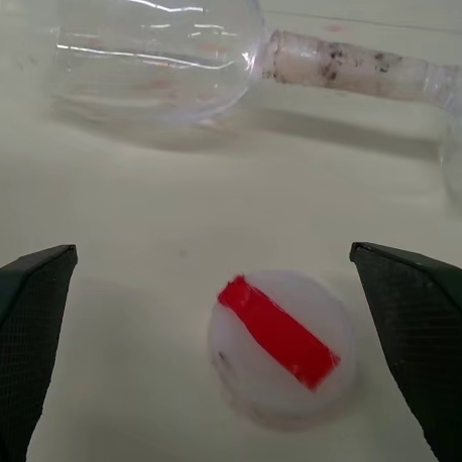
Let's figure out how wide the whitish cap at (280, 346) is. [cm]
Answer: Maybe 4 cm.
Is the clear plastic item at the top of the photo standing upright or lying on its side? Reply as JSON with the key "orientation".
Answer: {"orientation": "lying on its side"}
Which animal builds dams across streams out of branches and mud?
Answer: Beavers build dams from branches and mud.
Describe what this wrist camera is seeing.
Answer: Two dark gripper fingers reach in from the left and right edges over a pale, off-white surface. Between them is a round whitish object with a strip of red across its top. Behind it, a clear, rounded plastic or glass item with a narrow, smudged stem lies on the surface.
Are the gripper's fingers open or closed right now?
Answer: Open, holding nothing
